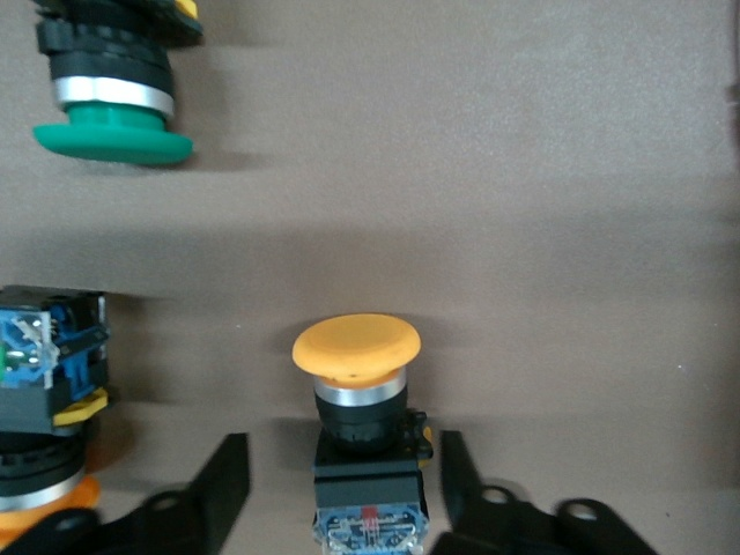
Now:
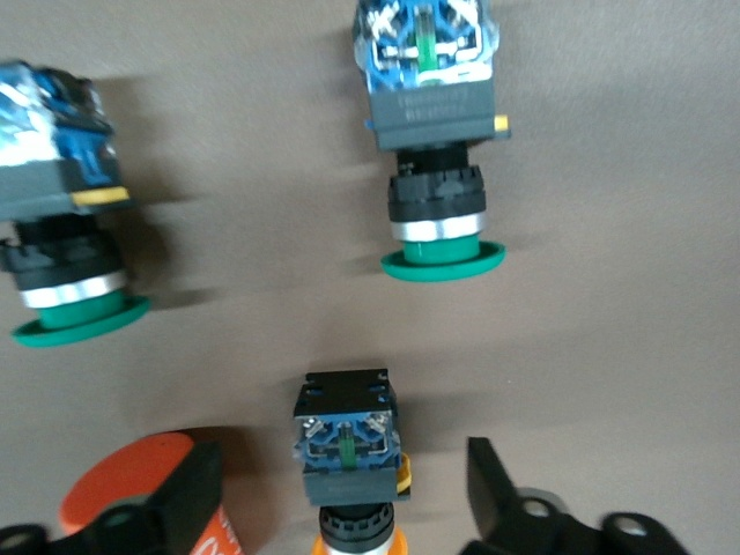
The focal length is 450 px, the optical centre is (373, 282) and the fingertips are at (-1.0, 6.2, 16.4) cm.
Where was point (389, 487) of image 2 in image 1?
[42, 412]
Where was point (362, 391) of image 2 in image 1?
[42, 299]
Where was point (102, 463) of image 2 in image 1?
out of view
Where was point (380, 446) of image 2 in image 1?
[34, 359]
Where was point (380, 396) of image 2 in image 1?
[59, 304]
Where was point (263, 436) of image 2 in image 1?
out of view
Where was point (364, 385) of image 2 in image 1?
[51, 295]
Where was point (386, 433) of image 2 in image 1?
[42, 342]
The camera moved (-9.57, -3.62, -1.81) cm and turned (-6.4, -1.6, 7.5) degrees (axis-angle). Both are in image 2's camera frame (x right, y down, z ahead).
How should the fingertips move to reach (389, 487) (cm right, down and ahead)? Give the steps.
Same point in image 1: (42, 412)
Lens distortion: small
With the camera's turn undone = (42, 412) rotated by (6.4, 1.6, -7.5) degrees = (86, 396)
Parallax in x = 86 − 389 = -303 px
Pixels from centre = 86 − 373 = -287 px
Depth = (focal length × move right − pixels from centre × move ahead) ÷ parallax = (450 × (-9.57) − (-287) × (-1.81)) ÷ (-303) = (-4306.5 − 519.47) ÷ (-303) = -4825.97 ÷ (-303) = 15.9 cm
Right of the camera = (x − centre x) × depth ÷ focal length = (389 − 373) × 15.9 ÷ 450 = 0.6 cm
Down from the camera = (y − centre y) × depth ÷ focal length = (487 − 282) × 15.9 ÷ 450 = 7.2 cm
Offset = (right, down, depth) − fingertips = (0.6, 7.2, 15.9) − (-1.0, 6.2, 16.4) = (1.6, 1.0, -0.5) cm
Between the fingers? maybe
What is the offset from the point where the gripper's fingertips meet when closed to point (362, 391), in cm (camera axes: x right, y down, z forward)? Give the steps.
Same point in image 1: (42, 299)
Lens distortion: small
With the camera's turn undone = (42, 299) rotated by (6.4, 1.6, -7.5) degrees = (64, 290)
Parallax in x = 64 − 362 = -298 px
Pixels from centre = 64 − 373 = -309 px
Depth = (focal length × move right − pixels from centre × move ahead) ÷ parallax = (450 × (-9.57) − (-309) × (-1.81)) ÷ (-298) = (-4306.5 − 559.29) ÷ (-298) = -4865.79 ÷ (-298) = 16.3 cm
Right of the camera = (x − centre x) × depth ÷ focal length = (362 − 373) × 16.3 ÷ 450 = -0.4 cm
Down from the camera = (y − centre y) × depth ÷ focal length = (391 − 282) × 16.3 ÷ 450 = 3.9 cm
Offset = (right, down, depth) − fingertips = (-0.4, 3.9, 16.3) − (-1.0, 6.2, 16.4) = (0.6, -2.3, -0.1) cm
Between the fingers? no
